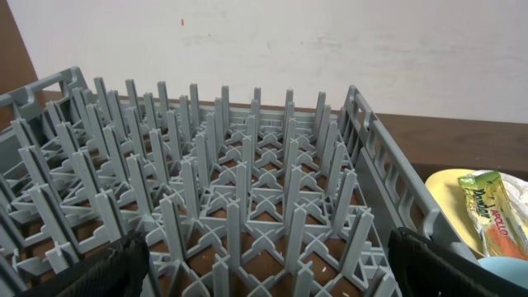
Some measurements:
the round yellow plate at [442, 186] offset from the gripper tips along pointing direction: 9.7 inches
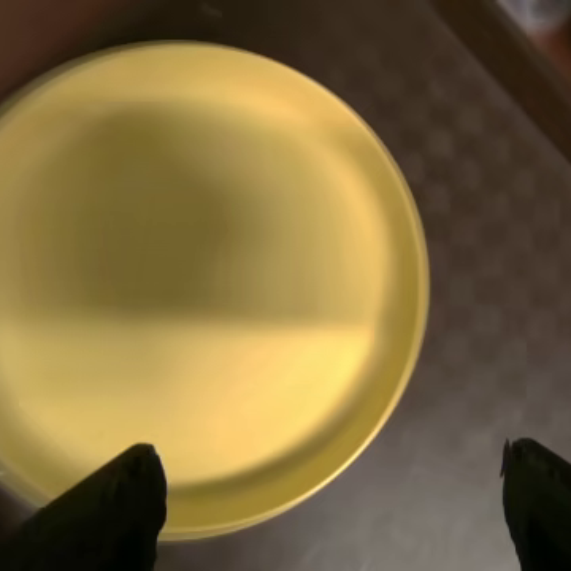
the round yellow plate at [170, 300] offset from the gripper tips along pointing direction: 4.5 inches
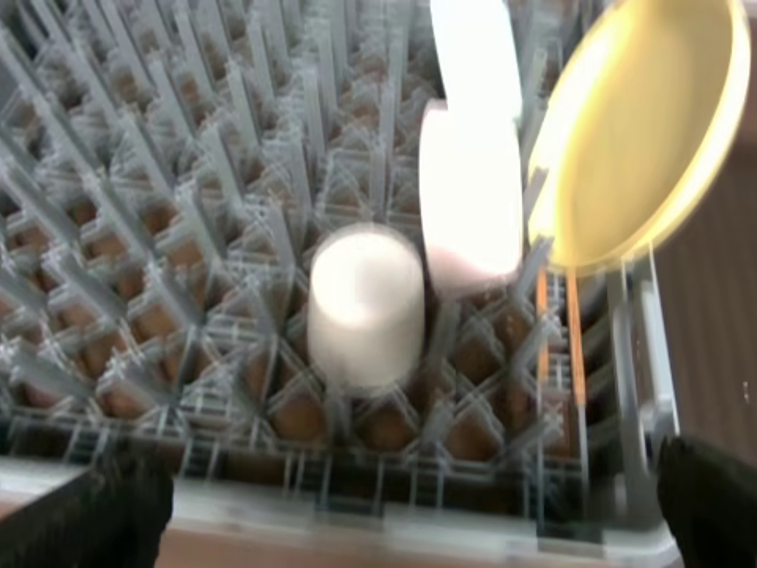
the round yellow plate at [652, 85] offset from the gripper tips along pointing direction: 10.6 inches
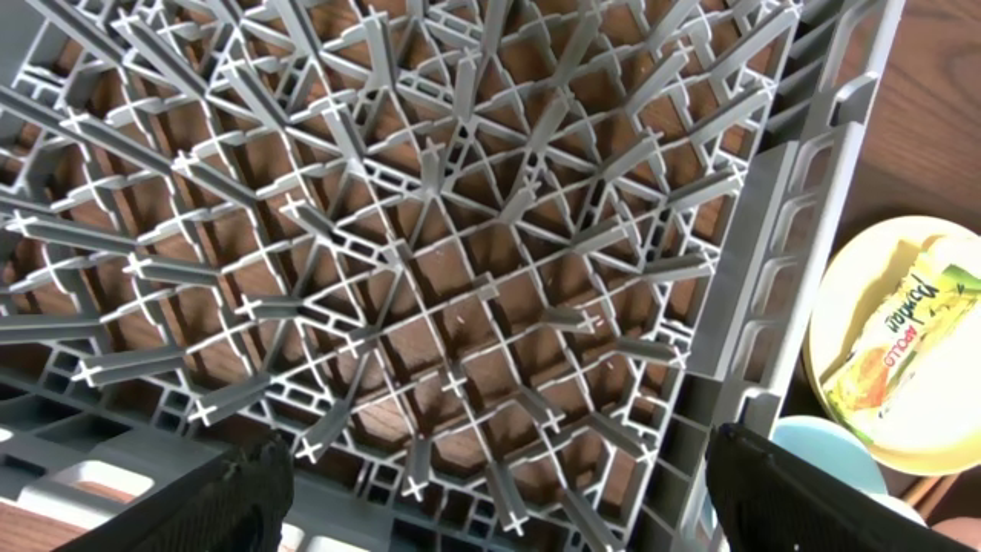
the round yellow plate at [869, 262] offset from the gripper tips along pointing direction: 10.7 inches
